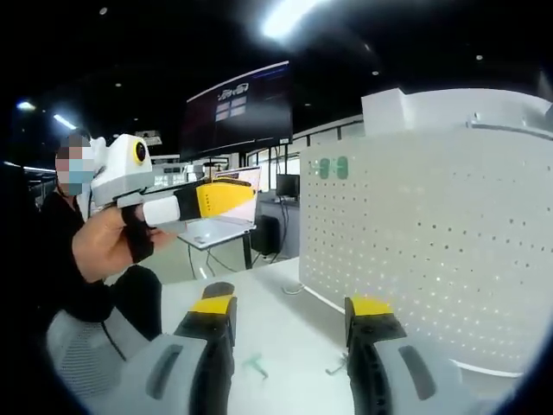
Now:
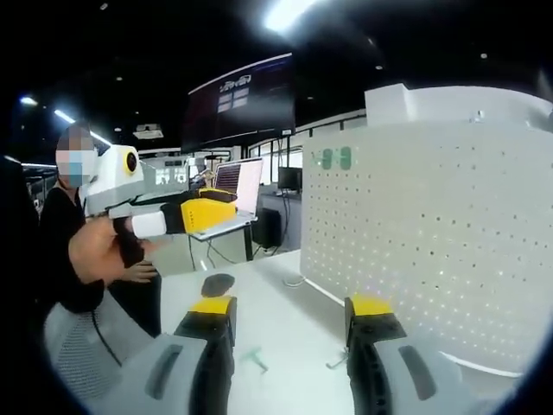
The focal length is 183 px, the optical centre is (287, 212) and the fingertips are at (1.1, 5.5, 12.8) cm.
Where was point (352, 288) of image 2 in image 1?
[350, 295]
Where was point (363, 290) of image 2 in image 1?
[361, 297]
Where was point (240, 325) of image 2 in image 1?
[240, 326]
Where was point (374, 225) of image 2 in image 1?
[371, 233]
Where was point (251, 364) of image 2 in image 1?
[251, 371]
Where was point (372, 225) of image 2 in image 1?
[369, 233]
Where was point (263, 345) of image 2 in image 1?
[263, 352]
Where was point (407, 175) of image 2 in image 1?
[403, 184]
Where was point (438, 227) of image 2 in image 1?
[434, 235]
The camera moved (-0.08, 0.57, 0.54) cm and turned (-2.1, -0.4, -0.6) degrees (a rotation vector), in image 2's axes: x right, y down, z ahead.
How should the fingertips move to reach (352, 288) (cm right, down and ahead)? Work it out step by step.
Same point in image 1: (350, 295)
Lens distortion: too large to triangulate
Depth by eye ≈ 34.2 cm
Right of the camera ≈ 13.4 cm
Down from the camera ≈ 15.8 cm
Offset = (right, down, depth) − fingertips = (13.4, 15.8, 34.2) − (1.1, 5.5, 12.8) = (12.3, 10.3, 21.4) cm
Between the fingers? no
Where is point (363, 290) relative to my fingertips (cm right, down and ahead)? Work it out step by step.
Same point in image 1: (361, 297)
Lens distortion: too large to triangulate
Depth by eye ≈ 31.7 cm
Right of the camera ≈ 15.0 cm
Down from the camera ≈ 15.5 cm
Offset = (right, down, depth) − fingertips = (15.0, 15.5, 31.7) − (1.1, 5.5, 12.8) = (13.9, 10.0, 18.9) cm
Between the fingers? no
